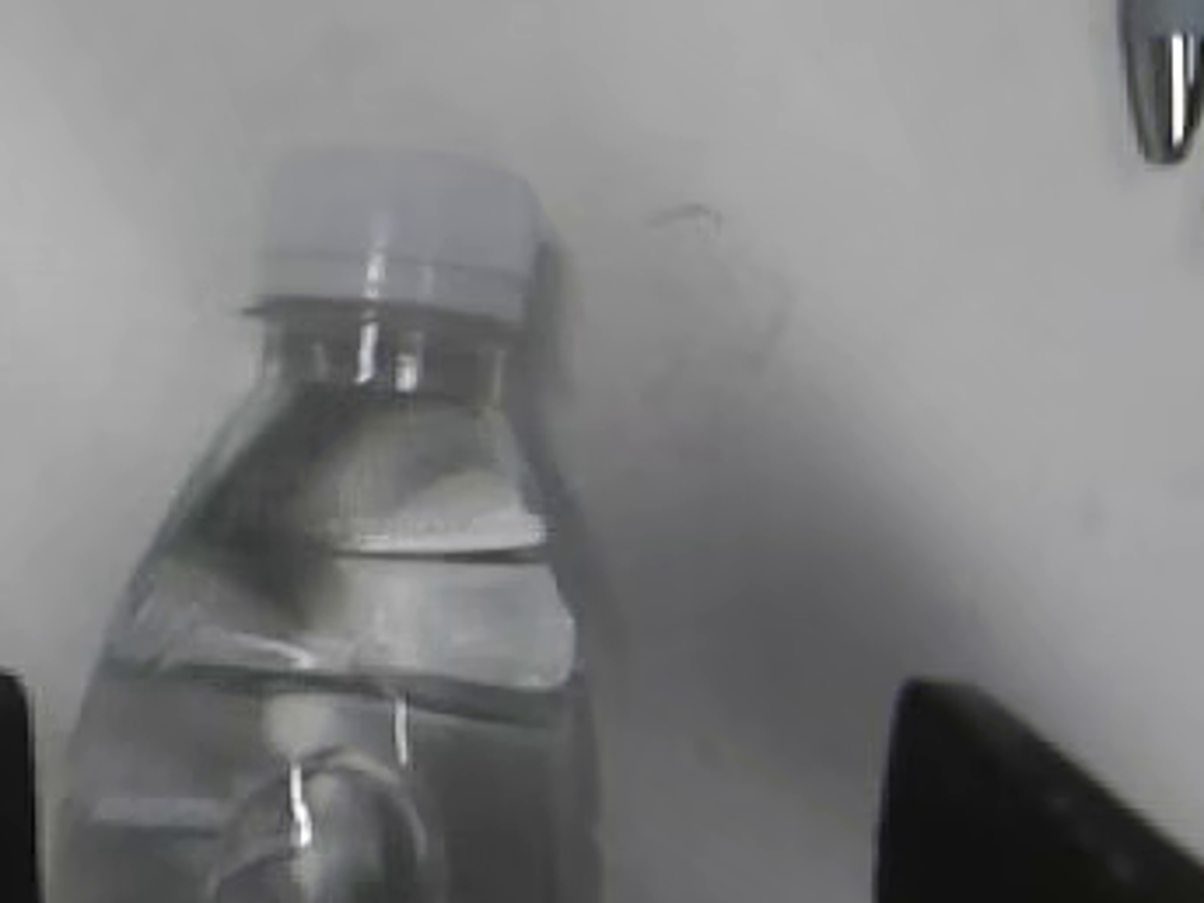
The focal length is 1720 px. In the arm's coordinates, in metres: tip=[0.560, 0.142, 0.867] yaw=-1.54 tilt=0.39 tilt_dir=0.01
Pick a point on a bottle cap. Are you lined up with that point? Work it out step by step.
Bottle cap: at (400, 236)
Spot straight below the gripper: (433, 634)
Gap right in the image ≈ -0.004 m
Gap up in the image ≈ 0.049 m
Image right, in the arm's axes = (cos(yaw), sin(yaw)) = (cos(-1.54), sin(-1.54)) = (0.031, -1.000)
Image up, in the arm's axes = (-sin(yaw), cos(yaw)) = (1.000, 0.031)
Move = gap right × image right + gap up × image up = -0.004 × (0.031, -1.000) + 0.049 × (1.000, 0.031) = (0.049, 0.006) m
Goal = tip + move = (0.560, 0.142) + (0.049, 0.006) = (0.609, 0.148) m
Length of the move = √(0.049² + 0.006²) = 0.049 m
Lined up (within 0.02 m)? 0.049 ≥ 0.02, so no
